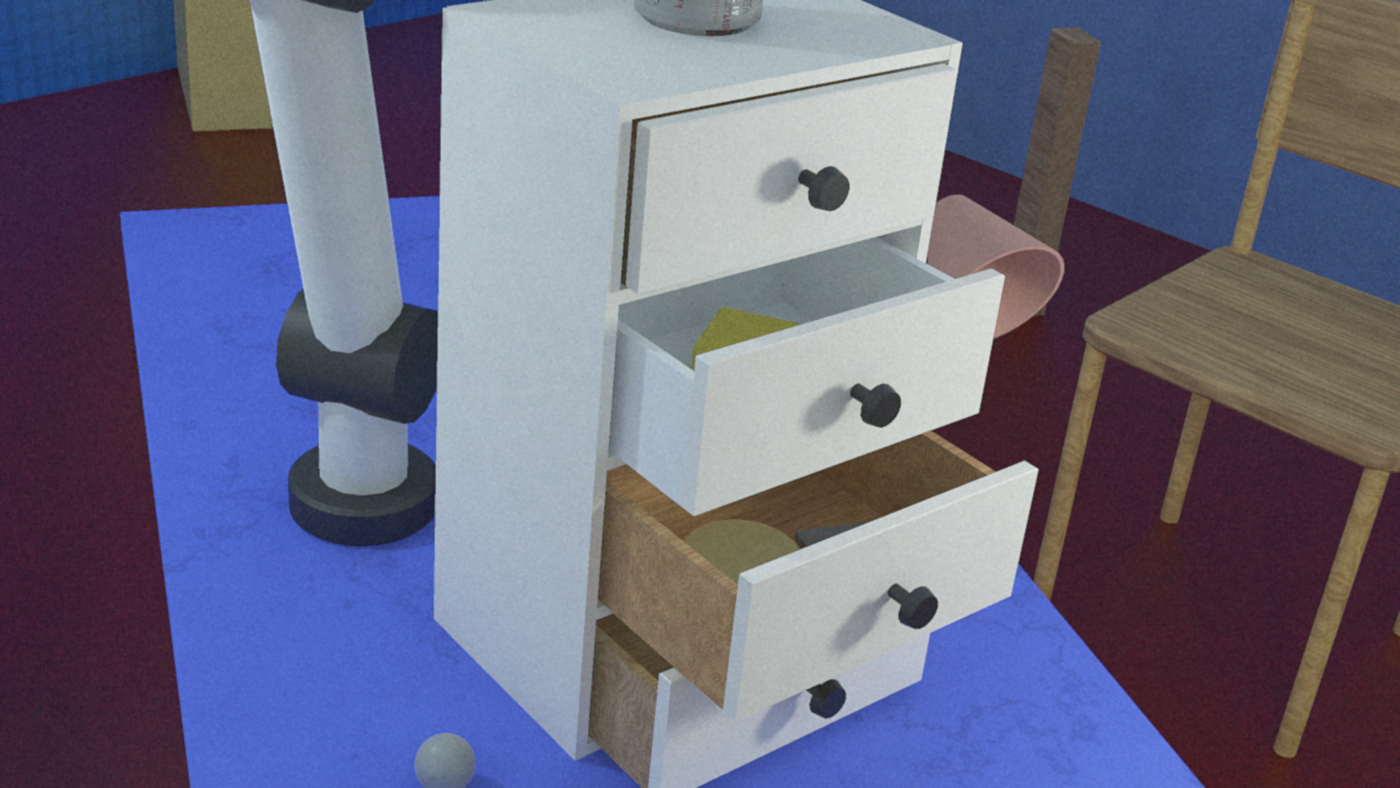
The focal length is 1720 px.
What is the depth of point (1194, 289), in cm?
232.5
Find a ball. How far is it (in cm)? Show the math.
Position in the image: (445, 762)
Opposite edges: (415, 760), (475, 760)
Span in the image = 475 − 415 = 60 px
Actual span ≈ 3.9 cm
Distance = focal length × actual span ÷ span in the image = 1720 × 3.9 ÷ 60 = 111.8 cm
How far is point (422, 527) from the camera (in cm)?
139.4
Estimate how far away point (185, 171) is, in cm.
351.5
